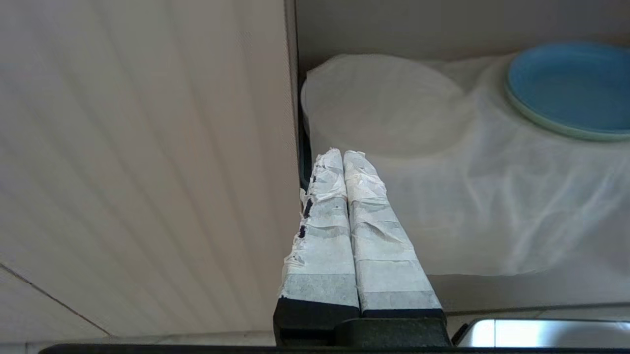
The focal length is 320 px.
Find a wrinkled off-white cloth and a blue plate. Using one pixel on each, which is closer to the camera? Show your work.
Wrinkled off-white cloth: pixel (506, 190), depth ≈ 39.6 cm
Blue plate: pixel (567, 85), depth ≈ 47.7 cm
Comparison: 39.6 < 47.7
Answer: wrinkled off-white cloth
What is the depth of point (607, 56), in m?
0.474
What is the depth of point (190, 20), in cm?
21.3
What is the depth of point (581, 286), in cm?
59.8
